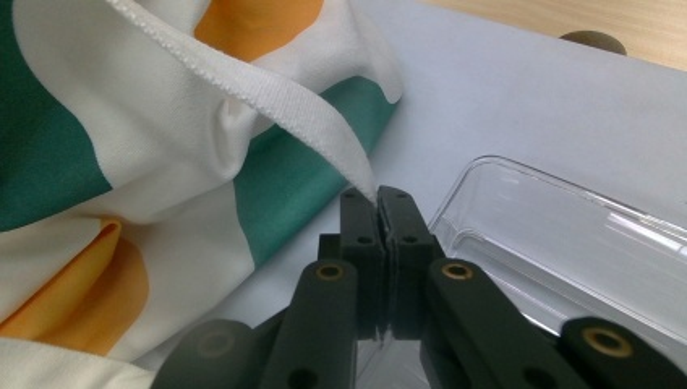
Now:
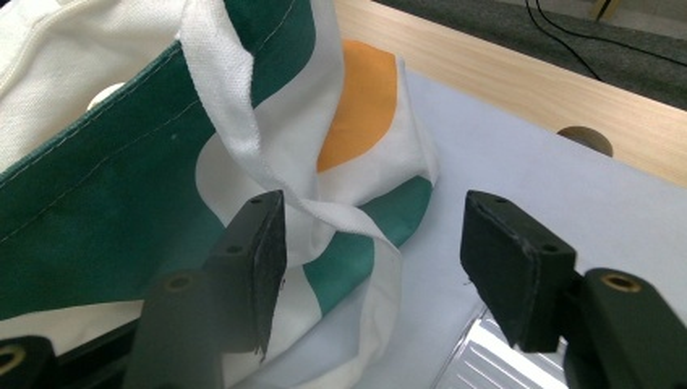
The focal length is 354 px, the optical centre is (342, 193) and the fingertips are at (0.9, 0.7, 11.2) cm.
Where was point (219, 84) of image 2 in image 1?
out of view
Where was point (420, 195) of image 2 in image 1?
[369, 106]
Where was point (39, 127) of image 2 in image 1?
out of view
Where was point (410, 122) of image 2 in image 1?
[344, 6]
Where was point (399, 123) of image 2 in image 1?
[329, 11]
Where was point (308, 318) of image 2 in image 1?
[240, 267]
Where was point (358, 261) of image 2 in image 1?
[299, 197]
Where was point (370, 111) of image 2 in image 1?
[294, 3]
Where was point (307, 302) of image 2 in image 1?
[239, 248]
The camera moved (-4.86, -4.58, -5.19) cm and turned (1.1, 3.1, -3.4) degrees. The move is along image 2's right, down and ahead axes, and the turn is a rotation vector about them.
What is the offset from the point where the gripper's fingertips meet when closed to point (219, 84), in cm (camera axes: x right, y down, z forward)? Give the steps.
Same point in image 1: out of view, so can't triangulate
Depth by eye ≈ 10.1 cm
Right of the camera = (x - centre x) · depth / focal length = (219 - 342) · 10.1 / 354 = -3.5 cm
Down from the camera = (y - centre y) · depth / focal length = (84 - 193) · 10.1 / 354 = -3.1 cm
Offset = (right, down, depth) - fingertips = (-3.5, -3.1, 10.1) - (0.9, 0.7, 11.2) = (-4.4, -3.8, -1.1) cm
Would the fingertips close on that exact spot? no
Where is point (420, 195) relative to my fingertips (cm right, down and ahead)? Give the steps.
Same point in image 1: (369, 106)
Lens distortion: small
Corrected for the turn = (369, 106) rotated by (-1.1, -3.1, 3.4) degrees = (355, 115)
Parallax in y = 115 - 195 = -80 px
Pixels from centre = 115 - 193 = -78 px
Depth = (focal length · move down - pixels from centre · move ahead) / parallax = (354 · (-4.58) - (-78) · (-5.19)) / (-80) = (-1621.32 - 404.82) / (-80) = -2026.14 / (-80) = 25.3 cm
Right of the camera = (x - centre x) · depth / focal length = (420 - 342) · 25.3 / 354 = 5.6 cm
Down from the camera = (y - centre y) · depth / focal length = (195 - 193) · 25.3 / 354 = 0.1 cm
Offset = (right, down, depth) - fingertips = (5.6, 0.1, 25.3) - (0.9, 0.7, 11.2) = (4.7, -0.6, 14.1) cm
Would the fingertips close on that exact spot? no
